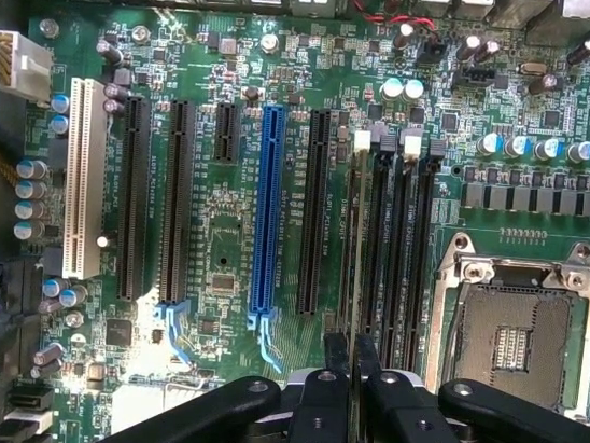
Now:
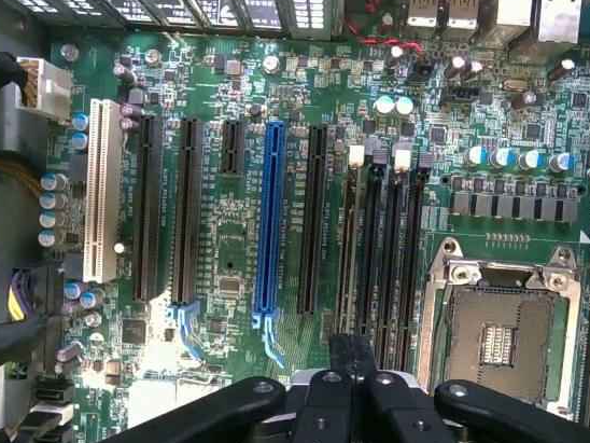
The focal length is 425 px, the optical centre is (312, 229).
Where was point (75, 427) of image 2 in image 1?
[54, 436]
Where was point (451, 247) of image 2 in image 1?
[463, 243]
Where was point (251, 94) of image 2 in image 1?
[247, 75]
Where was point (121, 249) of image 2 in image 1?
[104, 243]
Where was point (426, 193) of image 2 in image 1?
[437, 184]
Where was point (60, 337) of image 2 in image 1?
[38, 339]
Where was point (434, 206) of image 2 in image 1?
[445, 198]
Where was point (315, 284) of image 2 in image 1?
[316, 281]
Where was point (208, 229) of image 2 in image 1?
[200, 221]
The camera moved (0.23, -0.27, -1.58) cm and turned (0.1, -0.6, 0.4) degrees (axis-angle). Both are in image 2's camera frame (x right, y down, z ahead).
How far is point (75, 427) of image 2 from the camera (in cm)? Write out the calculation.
Match in image 1: (54, 436)
Lens distortion: small
Corrected for the turn = (54, 436) rotated by (-0.1, 0.6, -0.4) degrees = (61, 437)
Shift in x = 61 - 75 = -14 px
Pixels from centre = 61 - 312 = -251 px
Depth = (focal length * move right - pixels from centre * move ahead) / shift = (425 * 0.23 - (-251) * (-1.58)) / (-14) = (97.75 - 396.58) / (-14) = -298.83 / (-14) = 21.3 cm
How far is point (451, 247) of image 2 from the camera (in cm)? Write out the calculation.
Match in image 1: (463, 243)
Lens distortion: small
Corrected for the turn = (463, 243) rotated by (-0.1, 0.6, -0.4) degrees = (468, 243)
Shift in x = 468 - 451 = 17 px
Pixels from centre = 468 - 312 = 156 px
Depth = (focal length * move right - pixels from centre * move ahead) / shift = (425 * 0.23 - 156 * (-1.58)) / 17 = (97.75 - (-246.48)) / 17 = 344.23 / 17 = 20.2 cm
